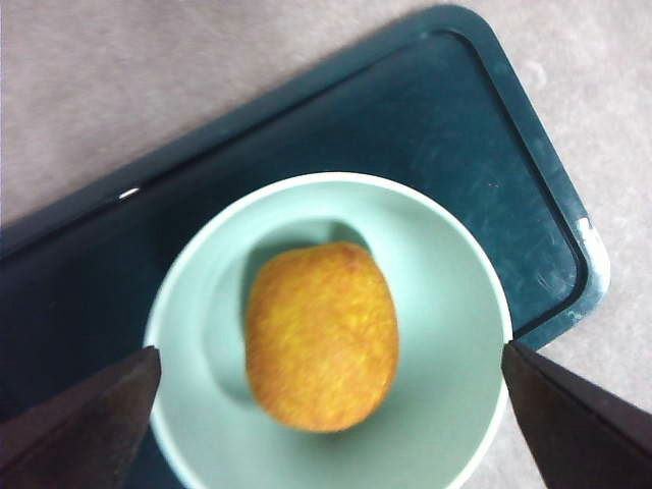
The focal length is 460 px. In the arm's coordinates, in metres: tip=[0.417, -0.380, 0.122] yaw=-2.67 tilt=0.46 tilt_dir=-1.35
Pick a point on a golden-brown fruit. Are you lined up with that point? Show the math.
Golden-brown fruit: pixel (321, 336)
Where the gripper would land: (324, 340)
Error right in the picture ~ 0.000 m
Error up in the picture ~ 0.001 m
Picture right, in the arm's axes = (cos(yaw), sin(yaw)) = (cos(-2.67), sin(-2.67)) = (-0.891, -0.454)
Picture up, in the arm's axes = (-sin(yaw), cos(yaw)) = (0.454, -0.891)
Move = error right * picture right + error up * picture up = 0.000 * (-0.891, -0.454) + 0.001 * (0.454, -0.891) = (0.000, -0.001) m
Goal = tip + move = (0.417, -0.380) + (0.000, -0.001) = (0.417, -0.381) m
Distance to move = sqrt(0.000**2 + (-0.001)**2) = 0.001 m
Lined up (within 0.02 m)? 0.001 < 0.02, so yes
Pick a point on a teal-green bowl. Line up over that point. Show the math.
Teal-green bowl: pixel (437, 294)
Where the gripper would land: (324, 340)
Error right in the picture ~ 0.049 m
Error up in the picture ~ 0.015 m
Picture right, in the arm's axes = (cos(yaw), sin(yaw)) = (cos(-2.67), sin(-2.67)) = (-0.891, -0.454)
Picture up, in the arm's axes = (-sin(yaw), cos(yaw)) = (0.454, -0.891)
Move = error right * picture right + error up * picture up = 0.049 * (-0.891, -0.454) + 0.015 * (0.454, -0.891) = (-0.037, -0.036) m
Goal = tip + move = (0.417, -0.380) + (-0.037, -0.036) = (0.380, -0.416) m
Distance to move = sqrt((-0.037)**2 + (-0.036)**2) = 0.052 m
Lined up before moving (within 0.02 m)? 0.052 >= 0.02, so no
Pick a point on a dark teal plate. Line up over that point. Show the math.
Dark teal plate: pixel (409, 133)
Where the gripper would land: (324, 340)
Error right in the picture ~ 0.045 m
Error up in the picture ~ 0.089 m
Picture right, in the arm's axes = (cos(yaw), sin(yaw)) = (cos(-2.67), sin(-2.67)) = (-0.891, -0.454)
Picture up, in the arm's axes = (-sin(yaw), cos(yaw)) = (0.454, -0.891)
Move = error right * picture right + error up * picture up = 0.045 * (-0.891, -0.454) + 0.089 * (0.454, -0.891) = (0.000, -0.100) m
Goal = tip + move = (0.417, -0.380) + (0.000, -0.100) = (0.417, -0.480) m
Distance to move = sqrt(0.000**2 + (-0.100)**2) = 0.100 m
Lined up before moving (within 0.02 m)? 0.100 >= 0.02, so no
